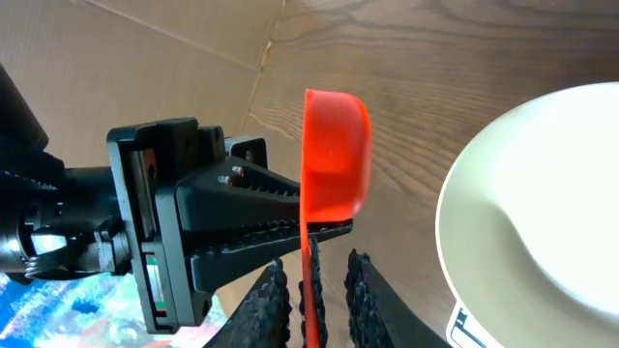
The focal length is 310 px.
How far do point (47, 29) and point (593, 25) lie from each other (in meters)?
0.86

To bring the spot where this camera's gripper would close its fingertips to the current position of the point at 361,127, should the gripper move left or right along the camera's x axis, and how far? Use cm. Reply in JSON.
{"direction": "right", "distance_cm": 2.4}

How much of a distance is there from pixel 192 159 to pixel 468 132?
0.30m

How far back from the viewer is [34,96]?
2.114ft

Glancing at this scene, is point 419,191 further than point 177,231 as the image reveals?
Yes

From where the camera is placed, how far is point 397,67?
1.473 feet

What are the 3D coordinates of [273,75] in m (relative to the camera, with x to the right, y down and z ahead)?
(-0.084, -0.242, 0.787)

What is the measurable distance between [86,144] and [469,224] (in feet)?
2.61

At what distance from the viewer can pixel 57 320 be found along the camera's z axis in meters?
0.78

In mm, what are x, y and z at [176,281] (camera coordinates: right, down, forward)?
(-58, 49, 138)

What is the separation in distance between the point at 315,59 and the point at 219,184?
55.0 cm

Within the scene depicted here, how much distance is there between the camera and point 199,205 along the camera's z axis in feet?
0.43

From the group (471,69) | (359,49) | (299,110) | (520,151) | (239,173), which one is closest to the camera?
(239,173)

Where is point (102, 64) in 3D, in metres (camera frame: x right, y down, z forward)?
(-0.448, -0.237, 0.681)

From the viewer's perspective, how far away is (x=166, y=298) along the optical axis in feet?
0.46

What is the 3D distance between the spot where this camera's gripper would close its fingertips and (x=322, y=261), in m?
0.42

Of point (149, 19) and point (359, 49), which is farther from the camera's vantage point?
point (149, 19)

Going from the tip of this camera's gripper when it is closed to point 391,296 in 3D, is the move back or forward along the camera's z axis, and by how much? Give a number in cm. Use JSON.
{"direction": "back", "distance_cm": 2.6}

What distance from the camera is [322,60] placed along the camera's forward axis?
61.4cm

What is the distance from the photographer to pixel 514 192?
9.80 inches

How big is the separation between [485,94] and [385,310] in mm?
342

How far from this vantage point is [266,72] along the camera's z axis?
2.715 ft

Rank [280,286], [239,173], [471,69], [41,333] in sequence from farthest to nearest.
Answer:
[41,333], [471,69], [239,173], [280,286]

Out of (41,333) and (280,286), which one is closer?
(280,286)

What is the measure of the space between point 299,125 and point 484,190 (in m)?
0.43

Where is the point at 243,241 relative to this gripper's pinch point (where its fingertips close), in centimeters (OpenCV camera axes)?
(-2.9, -0.3, 5.1)

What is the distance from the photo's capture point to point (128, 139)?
126mm
